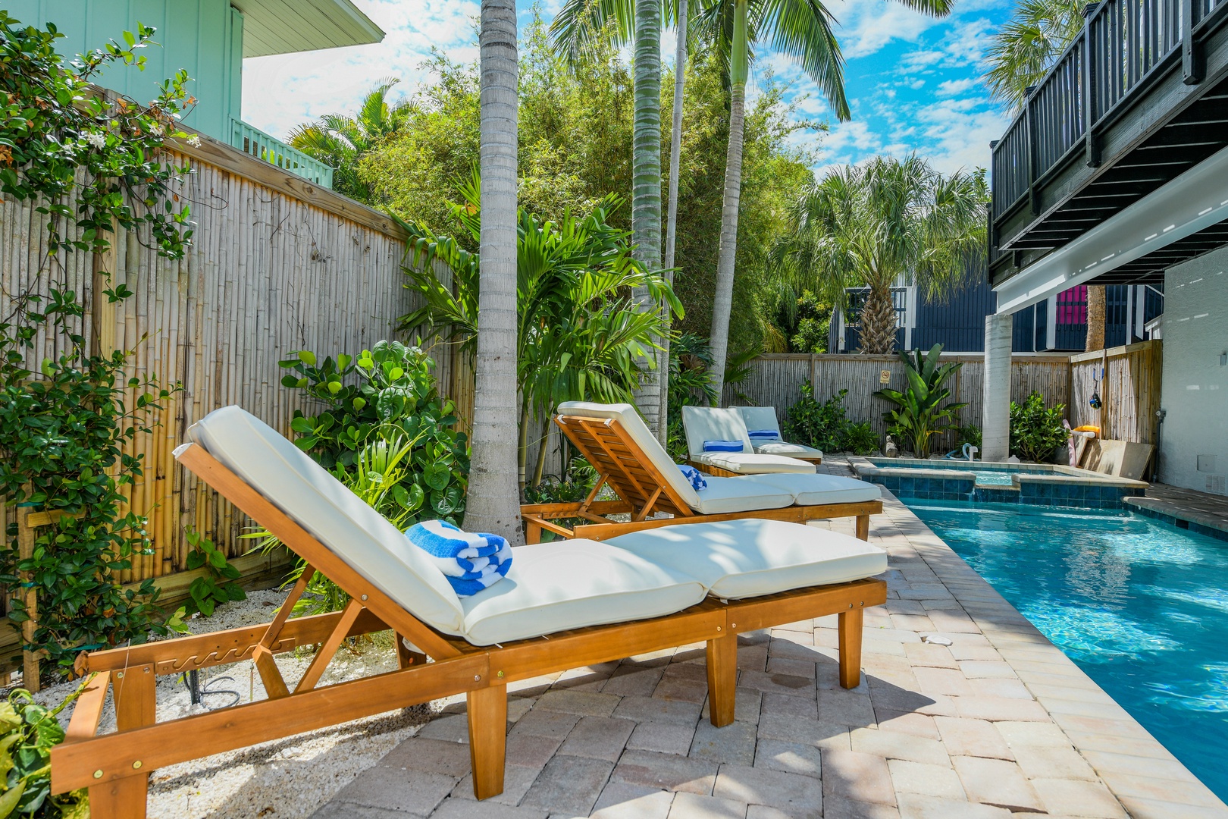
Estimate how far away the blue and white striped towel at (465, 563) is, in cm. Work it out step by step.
Edges: (429, 520), (488, 586)
True span ≈ 25.5 cm
Apparent span = √((488 - 429)² + (586 - 520)²) = 89 px
Focal length ≈ 680 px
Distance from the camera = focal length · true span / apparent span = 680 · 25.5 / 89 = 194.8 cm
